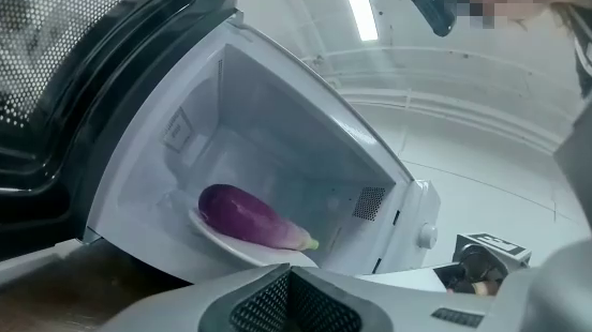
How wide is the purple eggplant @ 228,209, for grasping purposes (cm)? about 3.7cm
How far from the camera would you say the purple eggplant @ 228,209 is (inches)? about 5.2in
